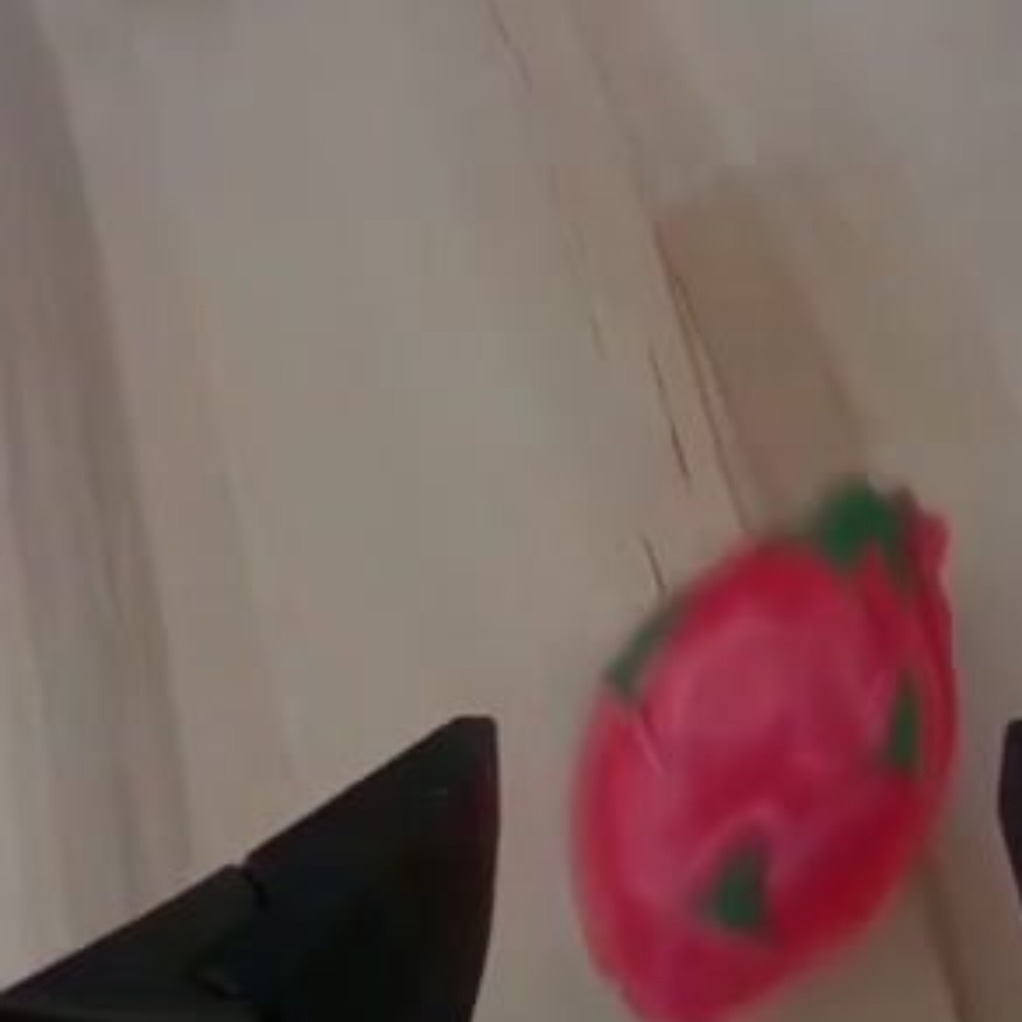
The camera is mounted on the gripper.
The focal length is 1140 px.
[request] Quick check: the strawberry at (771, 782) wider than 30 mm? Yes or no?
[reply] yes
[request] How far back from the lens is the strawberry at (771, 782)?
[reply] 0.134 m
